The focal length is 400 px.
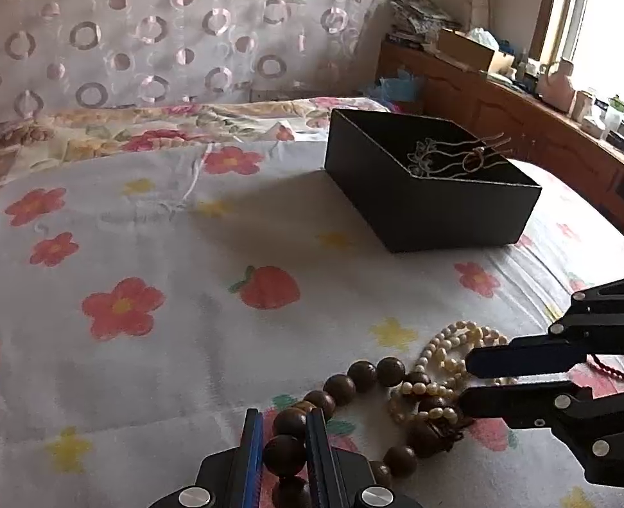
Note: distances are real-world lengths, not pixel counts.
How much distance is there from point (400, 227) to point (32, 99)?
6.682 ft

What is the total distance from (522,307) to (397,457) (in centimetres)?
15.7

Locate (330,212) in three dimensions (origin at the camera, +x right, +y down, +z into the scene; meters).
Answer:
(0.014, -0.031, 0.289)

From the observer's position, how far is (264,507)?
12.1 cm

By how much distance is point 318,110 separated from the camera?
52.36 inches

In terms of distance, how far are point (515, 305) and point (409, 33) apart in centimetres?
219.2

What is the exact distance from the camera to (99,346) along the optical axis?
0.545 ft

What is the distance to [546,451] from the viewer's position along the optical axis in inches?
6.06

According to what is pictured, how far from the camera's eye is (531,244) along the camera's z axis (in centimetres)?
31.4

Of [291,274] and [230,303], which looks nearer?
[230,303]

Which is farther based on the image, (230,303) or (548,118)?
(548,118)

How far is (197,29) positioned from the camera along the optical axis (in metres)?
1.684

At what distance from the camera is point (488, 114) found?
5.136 feet

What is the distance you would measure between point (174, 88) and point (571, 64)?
187.7 cm

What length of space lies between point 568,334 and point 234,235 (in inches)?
7.90

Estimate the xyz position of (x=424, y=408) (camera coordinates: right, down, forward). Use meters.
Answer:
(0.050, 0.065, 0.158)

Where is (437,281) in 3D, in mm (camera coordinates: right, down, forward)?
(80, 16, 244)

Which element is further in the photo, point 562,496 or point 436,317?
point 436,317

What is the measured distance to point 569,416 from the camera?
4.67 inches

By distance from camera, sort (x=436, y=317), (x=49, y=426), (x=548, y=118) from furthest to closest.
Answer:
(x=548, y=118), (x=436, y=317), (x=49, y=426)

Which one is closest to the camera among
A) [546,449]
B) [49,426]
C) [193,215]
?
[49,426]

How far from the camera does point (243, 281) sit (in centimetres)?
21.7

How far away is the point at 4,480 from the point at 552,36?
2.367 meters
